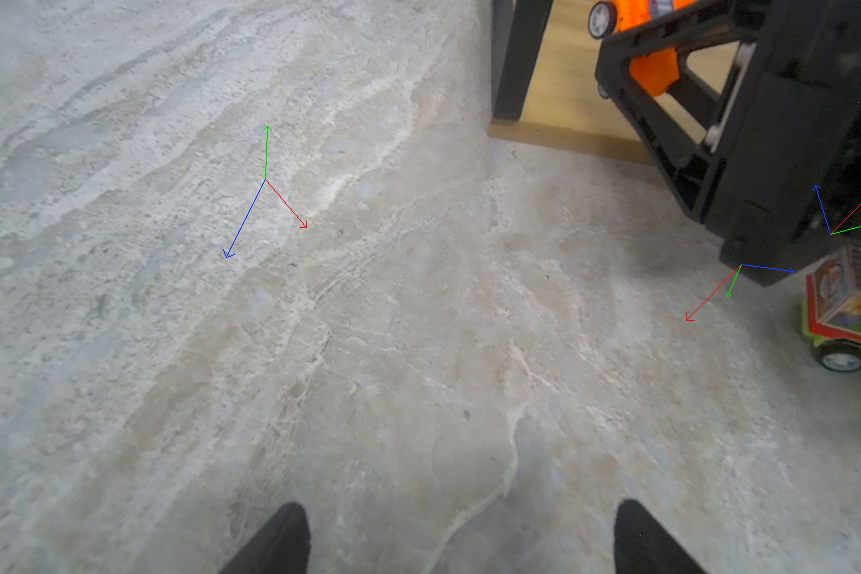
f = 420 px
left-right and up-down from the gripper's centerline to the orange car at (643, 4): right 2.8 inches, up 4.1 inches
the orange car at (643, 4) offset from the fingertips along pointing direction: 5.0 inches
